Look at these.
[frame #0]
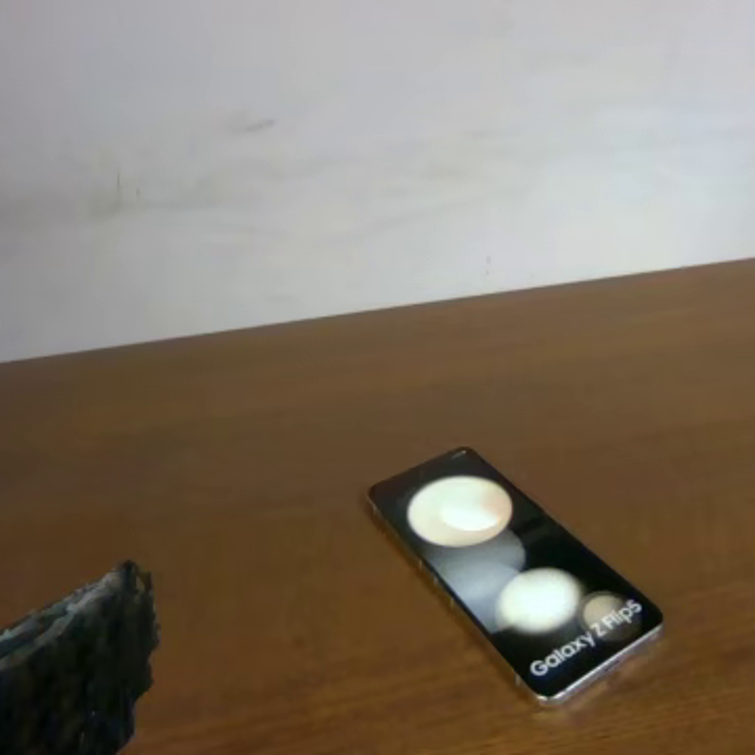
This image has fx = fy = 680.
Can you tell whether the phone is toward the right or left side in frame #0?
right
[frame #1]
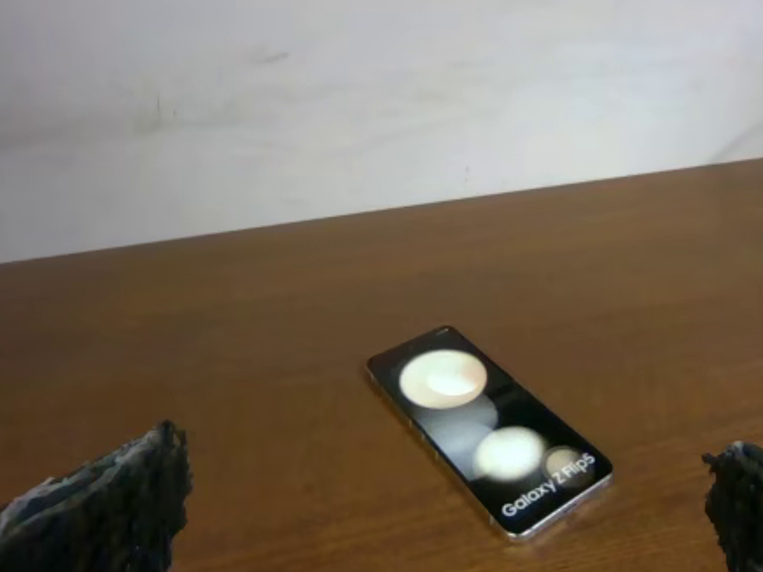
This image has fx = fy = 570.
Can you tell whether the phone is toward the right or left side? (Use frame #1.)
right
